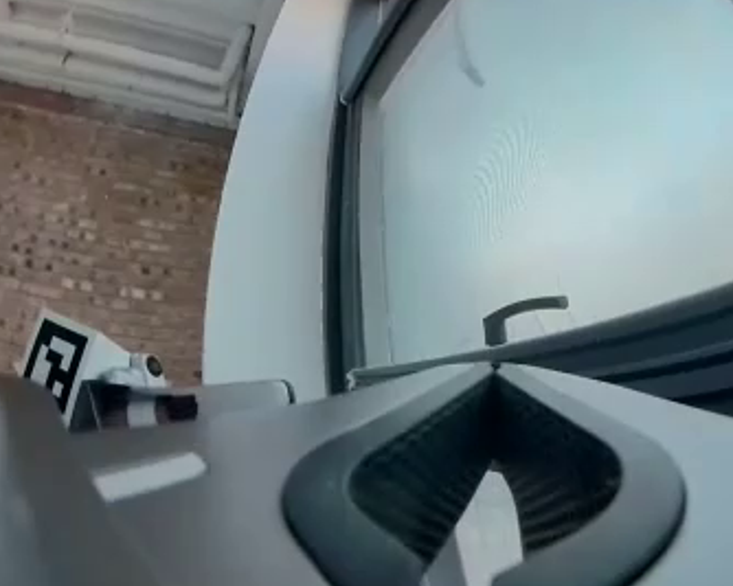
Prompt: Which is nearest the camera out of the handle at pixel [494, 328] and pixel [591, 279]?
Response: Pixel [591, 279] is the nearer one.

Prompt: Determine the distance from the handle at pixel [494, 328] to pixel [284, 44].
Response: The distance is about 103.9 cm.

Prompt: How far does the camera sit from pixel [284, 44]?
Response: Pixel [284, 44] sits about 89.6 cm away.

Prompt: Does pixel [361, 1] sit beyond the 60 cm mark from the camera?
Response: Yes.

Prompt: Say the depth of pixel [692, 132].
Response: The camera is 15.8 cm from pixel [692, 132].

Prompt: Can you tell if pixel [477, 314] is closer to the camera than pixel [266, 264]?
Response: Yes.

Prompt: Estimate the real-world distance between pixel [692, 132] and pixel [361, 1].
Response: The distance is about 136.0 cm.

